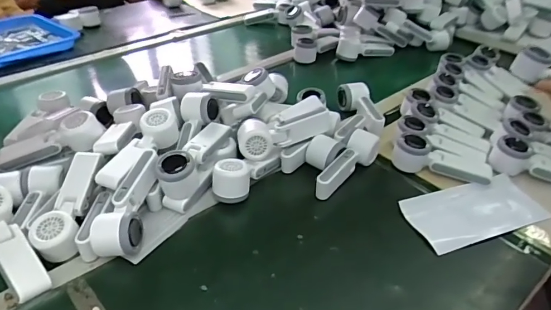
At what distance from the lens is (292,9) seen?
1.30m

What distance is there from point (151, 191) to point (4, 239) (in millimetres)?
195

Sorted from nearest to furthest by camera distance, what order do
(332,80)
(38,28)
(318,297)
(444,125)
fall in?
(318,297), (444,125), (332,80), (38,28)

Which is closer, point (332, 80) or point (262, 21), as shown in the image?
point (332, 80)

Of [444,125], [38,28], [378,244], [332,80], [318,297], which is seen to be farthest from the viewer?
[38,28]

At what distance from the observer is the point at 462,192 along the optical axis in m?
0.68

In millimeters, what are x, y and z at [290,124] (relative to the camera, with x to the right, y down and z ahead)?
(25, -51, 710)

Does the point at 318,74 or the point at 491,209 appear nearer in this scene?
the point at 491,209

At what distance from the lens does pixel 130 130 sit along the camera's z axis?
0.73 metres

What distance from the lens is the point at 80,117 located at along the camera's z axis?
2.263 ft

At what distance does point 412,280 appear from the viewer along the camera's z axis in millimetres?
566

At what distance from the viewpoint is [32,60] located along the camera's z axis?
1083 millimetres

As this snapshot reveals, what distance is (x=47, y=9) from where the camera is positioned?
148.2 cm

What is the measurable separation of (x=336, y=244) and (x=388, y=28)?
736 mm

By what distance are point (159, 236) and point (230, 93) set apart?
286mm

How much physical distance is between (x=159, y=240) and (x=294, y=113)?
328mm

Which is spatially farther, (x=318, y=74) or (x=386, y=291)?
(x=318, y=74)

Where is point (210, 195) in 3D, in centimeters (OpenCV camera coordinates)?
(-10.5, 6.6, 68.5)

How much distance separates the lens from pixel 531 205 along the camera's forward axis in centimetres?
68.2

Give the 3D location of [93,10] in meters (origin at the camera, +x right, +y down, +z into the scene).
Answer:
(-0.572, -0.453, 1.333)

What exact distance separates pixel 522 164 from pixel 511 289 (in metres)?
0.28

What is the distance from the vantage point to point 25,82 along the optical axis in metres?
1.04

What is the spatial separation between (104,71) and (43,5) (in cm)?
56.5
